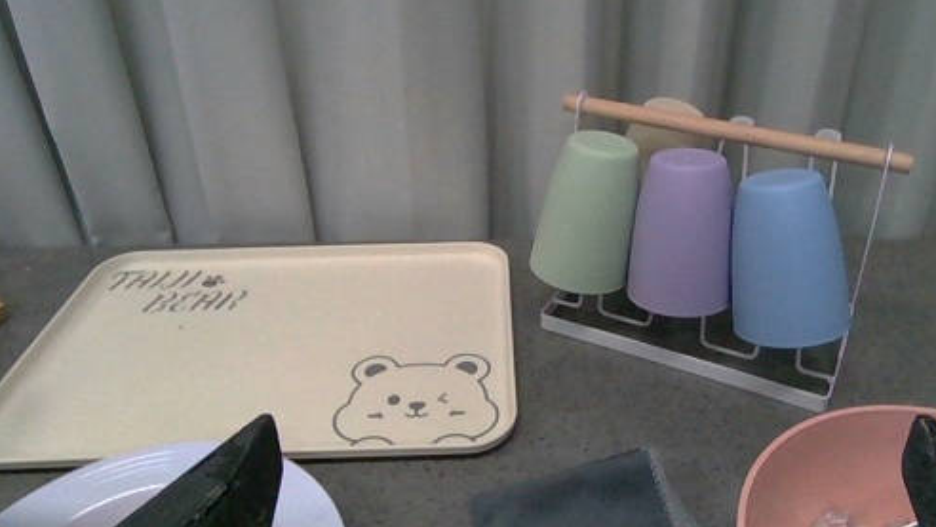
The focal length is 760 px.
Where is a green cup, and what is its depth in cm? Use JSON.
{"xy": [583, 236], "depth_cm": 56.7}
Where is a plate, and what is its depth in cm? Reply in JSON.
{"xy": [84, 503], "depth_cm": 43.6}
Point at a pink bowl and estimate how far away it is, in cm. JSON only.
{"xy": [838, 459], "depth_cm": 40.2}
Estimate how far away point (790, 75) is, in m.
0.698
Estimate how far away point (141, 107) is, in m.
0.707
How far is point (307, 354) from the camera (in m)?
0.601
